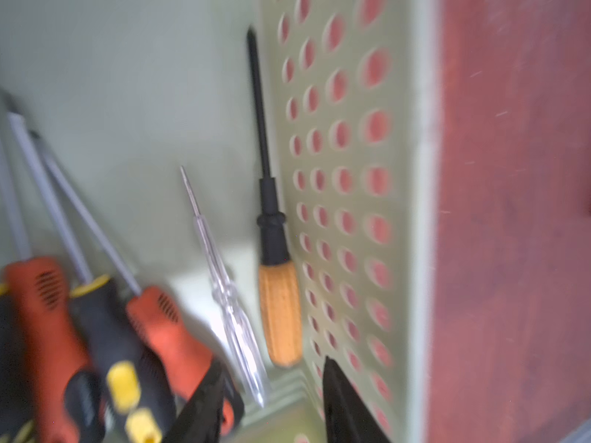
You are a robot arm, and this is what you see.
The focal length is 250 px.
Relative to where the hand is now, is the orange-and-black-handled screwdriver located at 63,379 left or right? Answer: left
